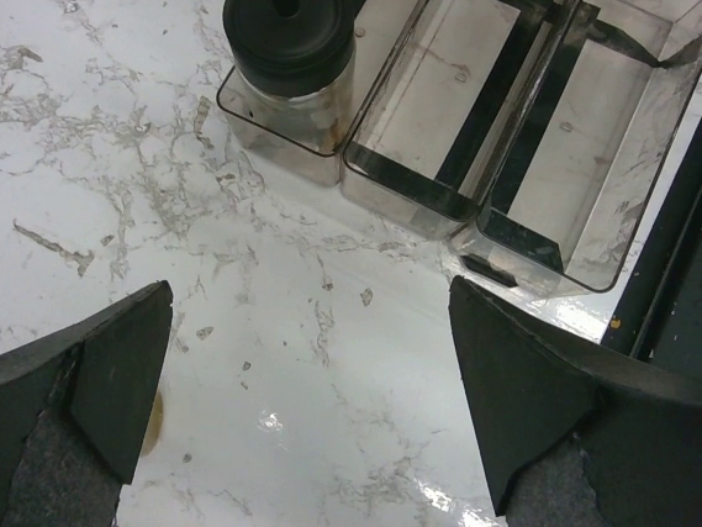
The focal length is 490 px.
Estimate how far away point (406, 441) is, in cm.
28.8
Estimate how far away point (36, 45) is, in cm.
34.9
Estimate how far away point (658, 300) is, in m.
0.303
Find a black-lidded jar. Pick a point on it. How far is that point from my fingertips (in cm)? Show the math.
Where the fingertips would meet: at (309, 293), depth ≈ 14.9 cm
Black-lidded jar: at (289, 8), depth ≈ 21.3 cm
Ahead = object depth - fingertip depth = 21.3 - 14.9 = 6.4 cm
Right of the fingertips ≈ -0.9 cm
Down from the fingertips ≈ -11.8 cm
Distance = sqrt(ahead^2 + right^2 + down^2) = sqrt(6.4^2 + (-0.9)^2 + (-11.8)^2) = 13.5 cm
